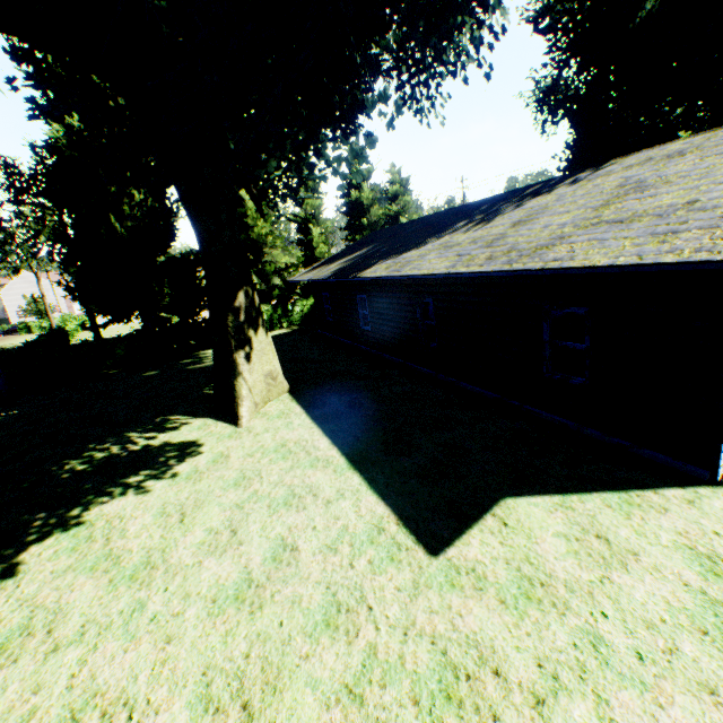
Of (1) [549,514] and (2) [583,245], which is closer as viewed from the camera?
(1) [549,514]

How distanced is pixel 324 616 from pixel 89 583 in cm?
387

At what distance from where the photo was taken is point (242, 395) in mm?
10859

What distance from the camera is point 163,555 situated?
591 cm

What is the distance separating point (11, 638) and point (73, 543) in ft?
6.01

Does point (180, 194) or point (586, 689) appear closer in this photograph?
point (586, 689)

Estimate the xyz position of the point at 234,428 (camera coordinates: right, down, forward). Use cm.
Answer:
(-369, 195, 1049)

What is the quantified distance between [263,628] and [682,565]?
5209 mm

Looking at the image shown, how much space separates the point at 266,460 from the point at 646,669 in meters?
7.05

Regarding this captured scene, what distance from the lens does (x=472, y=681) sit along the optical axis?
358cm

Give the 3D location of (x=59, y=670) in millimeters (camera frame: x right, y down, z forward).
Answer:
(-3585, 3666, 4289)

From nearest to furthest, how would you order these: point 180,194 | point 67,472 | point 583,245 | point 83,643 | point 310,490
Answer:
point 83,643
point 583,245
point 310,490
point 67,472
point 180,194

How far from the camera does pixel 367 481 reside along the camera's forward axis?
23.1 ft

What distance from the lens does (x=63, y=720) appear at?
3.77m

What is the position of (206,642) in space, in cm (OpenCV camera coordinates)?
(-188, 339, 437)

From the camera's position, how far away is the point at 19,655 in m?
4.55

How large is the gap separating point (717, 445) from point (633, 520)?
1.83 metres

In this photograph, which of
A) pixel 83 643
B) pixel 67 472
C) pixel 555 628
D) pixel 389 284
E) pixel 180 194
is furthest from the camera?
pixel 389 284

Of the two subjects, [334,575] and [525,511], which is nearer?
[334,575]

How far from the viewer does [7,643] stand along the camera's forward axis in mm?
4742

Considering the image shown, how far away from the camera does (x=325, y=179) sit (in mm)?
16859

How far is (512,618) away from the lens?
4.12 meters

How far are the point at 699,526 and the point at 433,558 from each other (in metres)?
3.66
